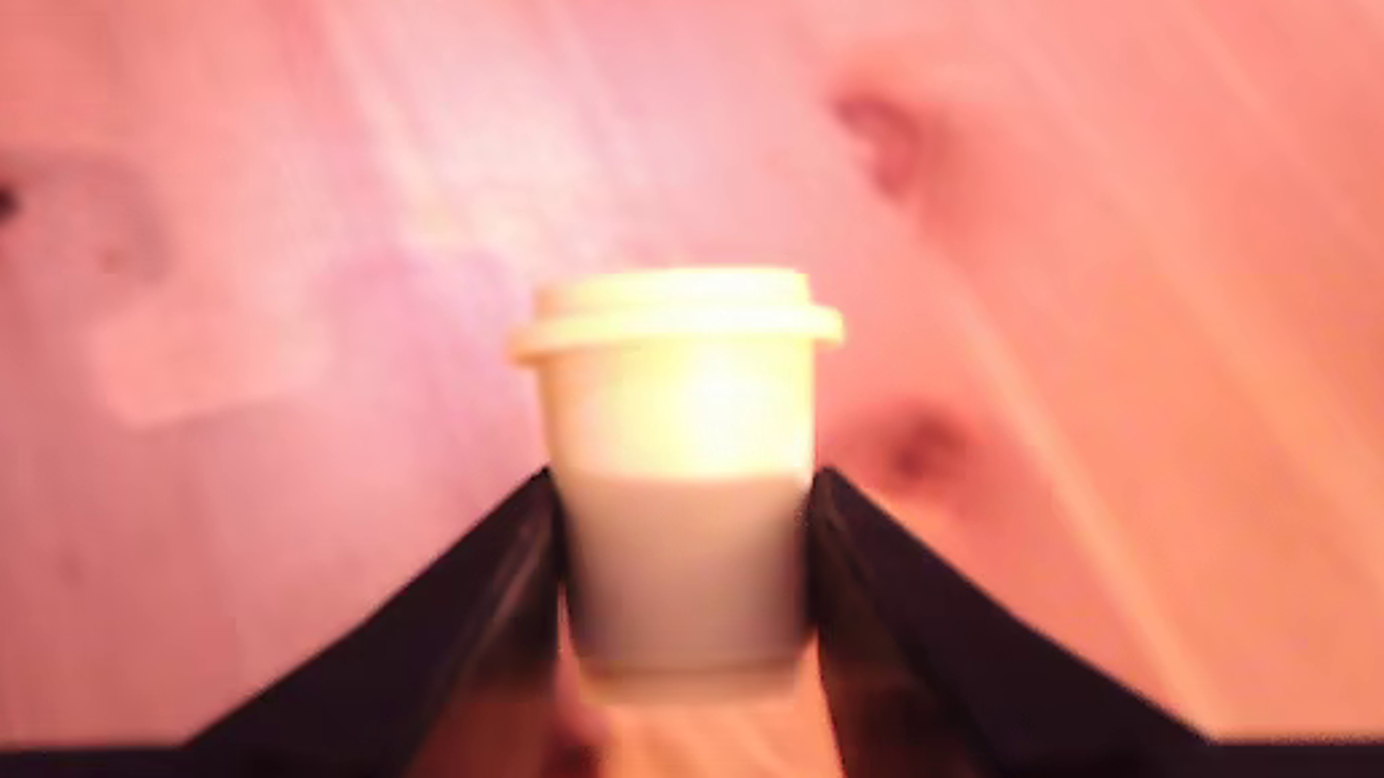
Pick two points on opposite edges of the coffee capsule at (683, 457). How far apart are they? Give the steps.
Real size ≈ 4.0 cm
Edge pixels: (675, 269), (694, 692)
Size in the image = √((694 - 675)² + (692 - 269)²) = 423 px
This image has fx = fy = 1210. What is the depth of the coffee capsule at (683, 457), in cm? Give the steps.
Depth = focal length × real size / size in the image = 1210 × 4.0 / 423 = 11.4 cm
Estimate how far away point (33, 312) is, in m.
0.220
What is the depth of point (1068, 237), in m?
0.250
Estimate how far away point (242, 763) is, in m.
0.055
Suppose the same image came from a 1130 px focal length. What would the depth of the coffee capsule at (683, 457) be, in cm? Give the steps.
Depth = focal length × real size / size in the image = 1130 × 4.0 / 423 = 10.7 cm
